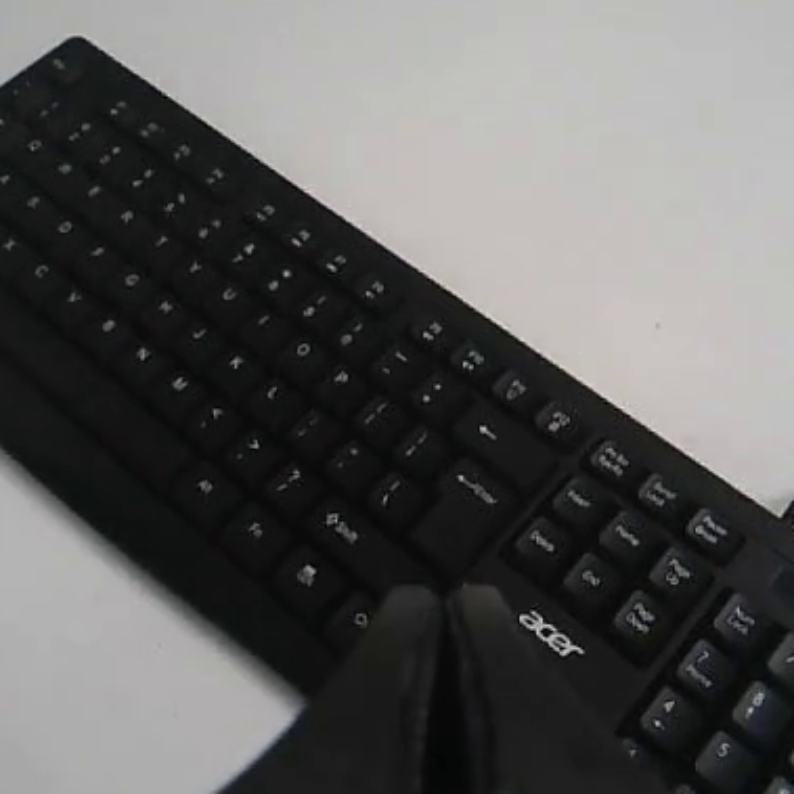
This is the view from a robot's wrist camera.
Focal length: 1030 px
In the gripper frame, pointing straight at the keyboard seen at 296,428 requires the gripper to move down.
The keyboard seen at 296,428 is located 24 centimeters from the end effector's fingertips.
